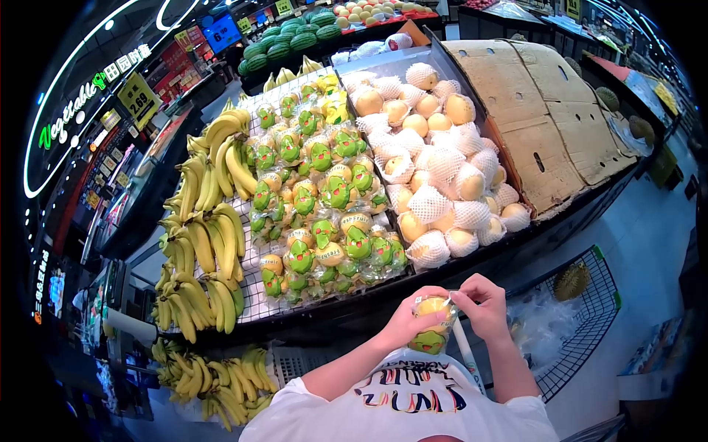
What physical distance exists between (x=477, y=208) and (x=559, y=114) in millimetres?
795

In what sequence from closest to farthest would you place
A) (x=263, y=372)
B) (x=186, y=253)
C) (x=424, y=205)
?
1. (x=424, y=205)
2. (x=186, y=253)
3. (x=263, y=372)

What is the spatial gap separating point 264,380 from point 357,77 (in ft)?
4.022

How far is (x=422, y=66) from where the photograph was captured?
2.090 feet

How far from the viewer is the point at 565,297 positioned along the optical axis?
2.496 feet

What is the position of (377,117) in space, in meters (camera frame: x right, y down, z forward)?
(0.032, -0.329, 0.656)

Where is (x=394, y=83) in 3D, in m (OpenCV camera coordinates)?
(0.090, -0.461, 0.650)

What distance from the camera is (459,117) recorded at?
635 millimetres

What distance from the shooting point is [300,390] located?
0.328 m

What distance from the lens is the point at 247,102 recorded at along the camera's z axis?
2.754 ft

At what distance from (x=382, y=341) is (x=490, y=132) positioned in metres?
0.685

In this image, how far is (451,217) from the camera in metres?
0.598

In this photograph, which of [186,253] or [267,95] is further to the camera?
[267,95]

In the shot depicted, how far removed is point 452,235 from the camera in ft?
1.918

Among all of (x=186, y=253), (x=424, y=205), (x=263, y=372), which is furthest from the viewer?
(x=263, y=372)

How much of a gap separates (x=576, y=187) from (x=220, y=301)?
1409 millimetres

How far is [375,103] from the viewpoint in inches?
25.72

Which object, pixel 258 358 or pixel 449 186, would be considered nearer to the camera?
pixel 449 186

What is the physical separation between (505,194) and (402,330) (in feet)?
1.701

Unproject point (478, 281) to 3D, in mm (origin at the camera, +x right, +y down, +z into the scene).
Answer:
(180, 95, 330)

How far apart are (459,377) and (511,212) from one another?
470 millimetres

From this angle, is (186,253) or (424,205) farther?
(186,253)

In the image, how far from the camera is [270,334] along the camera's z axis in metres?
0.857
